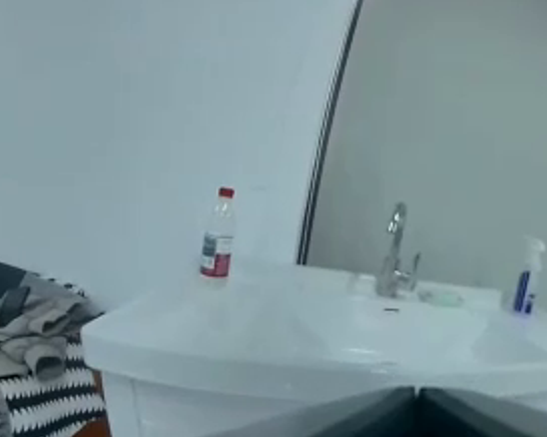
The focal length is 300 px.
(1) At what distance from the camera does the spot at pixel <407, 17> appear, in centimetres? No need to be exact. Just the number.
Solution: 96
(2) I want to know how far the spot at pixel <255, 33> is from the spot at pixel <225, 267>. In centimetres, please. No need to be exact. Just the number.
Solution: 66
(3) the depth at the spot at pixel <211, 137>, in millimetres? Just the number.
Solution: 887
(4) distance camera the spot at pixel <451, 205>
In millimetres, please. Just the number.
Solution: 957
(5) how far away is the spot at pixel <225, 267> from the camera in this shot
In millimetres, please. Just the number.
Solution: 716
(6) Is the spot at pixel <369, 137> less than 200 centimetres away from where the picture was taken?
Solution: yes
